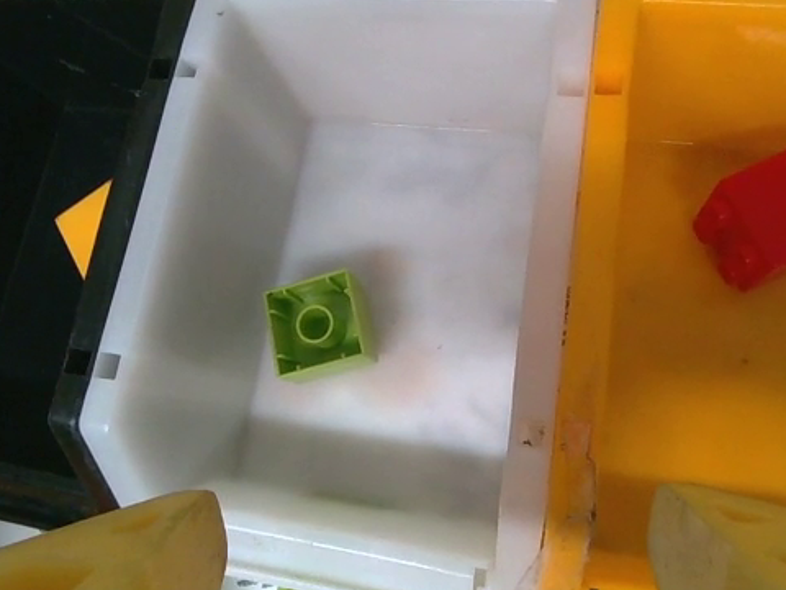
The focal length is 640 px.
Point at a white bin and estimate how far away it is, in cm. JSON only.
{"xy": [375, 125], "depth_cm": 25.8}
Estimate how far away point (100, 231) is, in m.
0.181
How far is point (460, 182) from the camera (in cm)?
24.7
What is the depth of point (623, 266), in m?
0.226
